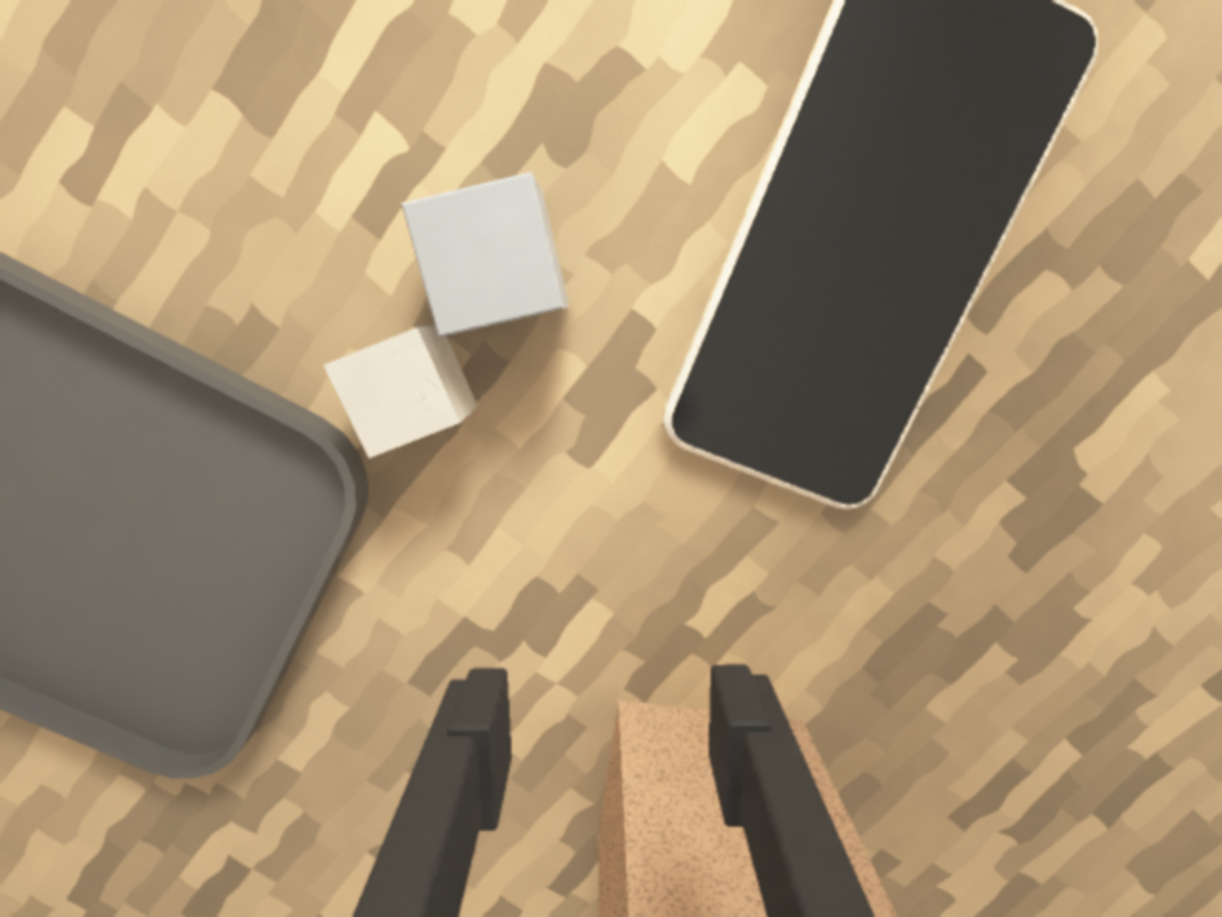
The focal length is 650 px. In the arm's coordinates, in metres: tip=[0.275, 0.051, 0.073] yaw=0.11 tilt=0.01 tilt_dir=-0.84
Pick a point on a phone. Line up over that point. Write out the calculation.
Phone: at (873, 234)
Going straight down, the gripper lands at: (604, 505)
Gap right in the picture ≈ 0.084 m
Gap up in the picture ≈ 0.088 m
Picture right, in the arm's axes = (cos(yaw), sin(yaw)) = (cos(0.11), sin(0.11)) = (0.994, 0.110)
Picture up, in the arm's axes = (-sin(yaw), cos(yaw)) = (-0.110, 0.994)
Move = gap right · picture right + gap up · picture up = 0.084 · (0.994, 0.110) + 0.088 · (-0.110, 0.994) = (0.074, 0.097) m
New position = tip + move = (0.275, 0.051) + (0.074, 0.097) = (0.349, 0.148) m
Distance to move = √(0.074² + 0.097²) = 0.122 m
Lined up before the move (within 0.02 m)? 0.122 ≥ 0.02, so no
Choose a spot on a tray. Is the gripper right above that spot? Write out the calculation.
Tray: at (153, 532)
Going straight down, the gripper lands at: (604, 505)
Gap right in the picture ≈ -0.155 m
Gap up in the picture ≈ -0.006 m
Picture right, in the arm's axes = (cos(yaw), sin(yaw)) = (cos(0.11), sin(0.11)) = (0.994, 0.110)
Picture up, in the arm's axes = (-sin(yaw), cos(yaw)) = (-0.110, 0.994)
Move = gap right · picture right + gap up · picture up = -0.155 · (0.994, 0.110) + (-0.006) · (-0.110, 0.994) = (-0.153, -0.023) m
New position = tip + move = (0.275, 0.051) + (-0.153, -0.023) = (0.122, 0.028) m
Distance to move = √((-0.153)² + (-0.023)²) = 0.155 m
Lined up (within 0.02 m)? 0.155 ≥ 0.02, so no
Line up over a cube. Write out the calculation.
Cube: at (401, 388)
Going straight down, the gripper lands at: (604, 505)
Gap right in the picture ≈ -0.057 m
Gap up in the picture ≈ 0.046 m
Picture right, in the arm's axes = (cos(yaw), sin(yaw)) = (cos(0.11), sin(0.11)) = (0.994, 0.110)
Picture up, in the arm's axes = (-sin(yaw), cos(yaw)) = (-0.110, 0.994)
Move = gap right · picture right + gap up · picture up = -0.057 · (0.994, 0.110) + 0.046 · (-0.110, 0.994) = (-0.062, 0.039) m
New position = tip + move = (0.275, 0.051) + (-0.062, 0.039) = (0.213, 0.090) m
Distance to move = √((-0.062)² + 0.039²) = 0.073 m
Lined up before the move (within 0.02 m)? 0.073 ≥ 0.02, so no
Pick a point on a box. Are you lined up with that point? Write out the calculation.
Box: at (684, 824)
Going straight down, the gripper lands at: (604, 505)
Gap right in the picture ≈ 0.022 m
Gap up in the picture ≈ -0.079 m
Picture right, in the arm's axes = (cos(yaw), sin(yaw)) = (cos(0.11), sin(0.11)) = (0.994, 0.110)
Picture up, in the arm's axes = (-sin(yaw), cos(yaw)) = (-0.110, 0.994)
Move = gap right · picture right + gap up · picture up = 0.022 · (0.994, 0.110) + (-0.079) · (-0.110, 0.994) = (0.031, -0.076) m
New position = tip + move = (0.275, 0.051) + (0.031, -0.076) = (0.306, -0.025) m
Distance to move = √(0.031² + (-0.076)²) = 0.082 m
Lined up (within 0.02 m)? 0.082 ≥ 0.02, so no
